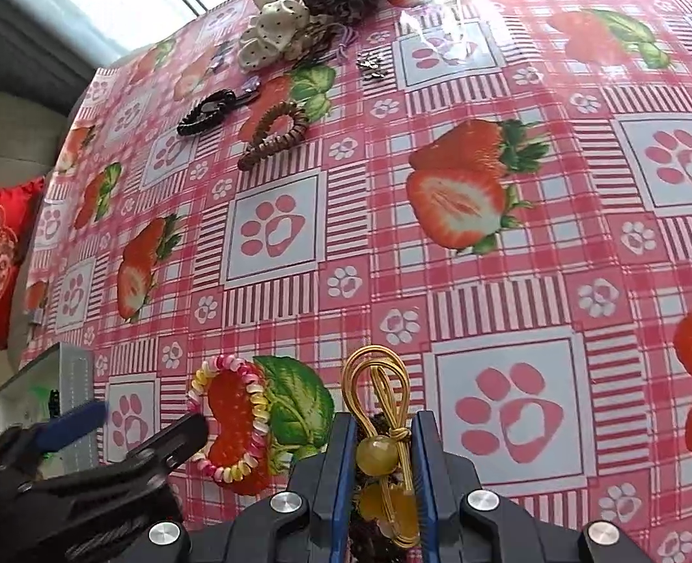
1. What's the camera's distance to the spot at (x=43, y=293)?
Roughly 39.8 cm from the viewpoint.
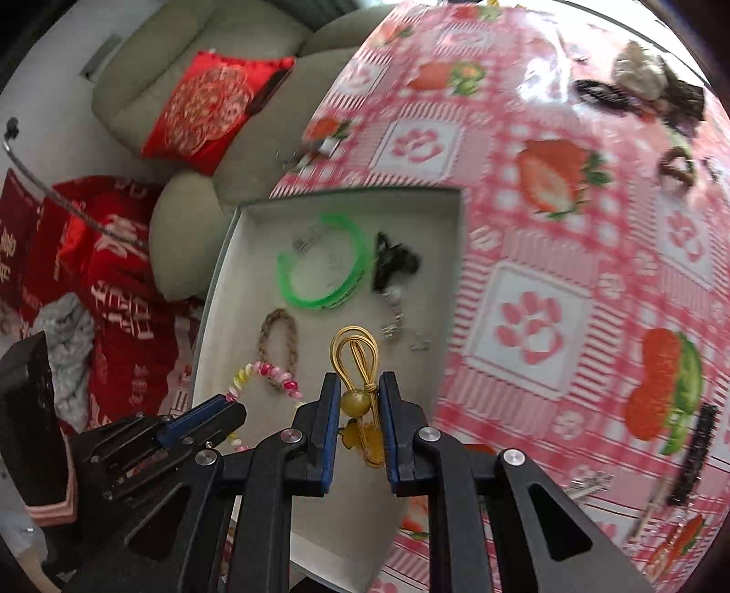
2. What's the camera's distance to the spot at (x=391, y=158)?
Roughly 22.5 cm from the viewpoint.
